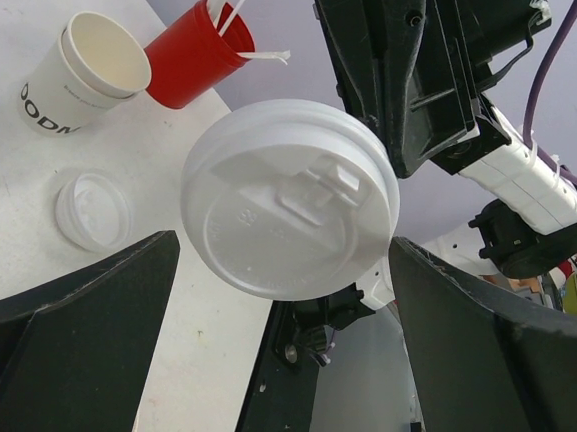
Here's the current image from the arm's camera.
I'm wondering whether the round whitish lid located at [291, 192] is less wide than 20cm. Write 1 for yes and 0 for no.
1
What's the 3D distance the round whitish lid located at [291, 192] to the red cup located at [191, 59], in cm? A rough figure will do.
48cm.
